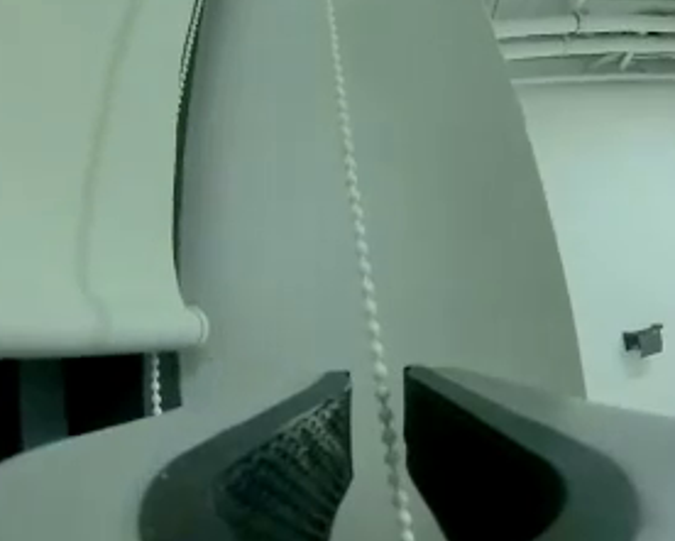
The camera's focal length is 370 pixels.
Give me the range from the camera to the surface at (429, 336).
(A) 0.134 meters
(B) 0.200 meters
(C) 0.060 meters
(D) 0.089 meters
B
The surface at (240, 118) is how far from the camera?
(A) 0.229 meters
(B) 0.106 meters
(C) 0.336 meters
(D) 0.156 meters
A
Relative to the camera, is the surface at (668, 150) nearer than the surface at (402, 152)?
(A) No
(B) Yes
A
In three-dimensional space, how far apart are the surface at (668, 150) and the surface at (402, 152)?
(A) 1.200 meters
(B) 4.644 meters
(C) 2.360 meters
C
